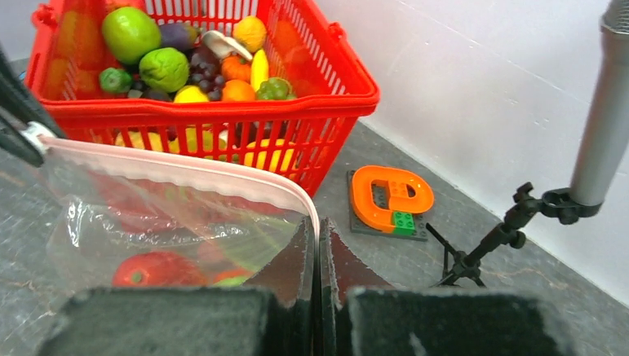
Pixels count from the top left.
> i need the depth for the spot at pixel (373, 265)
Reply in plain English.
Approximately 0.515 m.
> Distance of the spot at pixel (444, 11) from the lens? Reply in plain English.
I'd estimate 0.572 m.
> depth from camera for the spot at pixel (306, 214)
Reply in plain English.
About 0.142 m from the camera.
> How far does the spot at pixel (489, 56) lie from the point of view of this shot? Reply in plain English.
0.557 m, roughly.
> quick q: the spot at pixel (223, 185) under 0.4 m from the cam?
yep
> Estimate the distance between the camera and the spot at pixel (151, 49). Reply in plain English.
The spot at pixel (151, 49) sits about 0.541 m away.
